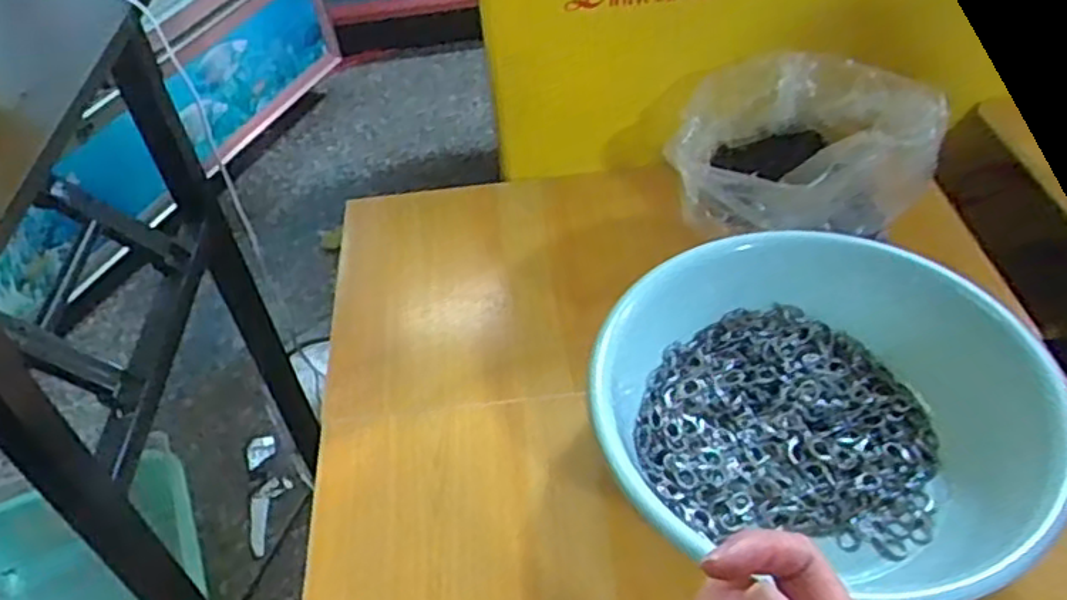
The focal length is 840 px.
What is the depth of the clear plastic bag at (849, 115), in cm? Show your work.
Edges: (667, 143), (941, 147)
Real span ≈ 25.4 cm
Span in pixels = √((941 − 667)² + (147 − 143)²) = 274 px
Depth = focal length × real span ÷ span in pixels = 840 × 25.4 ÷ 274 = 77.9 cm
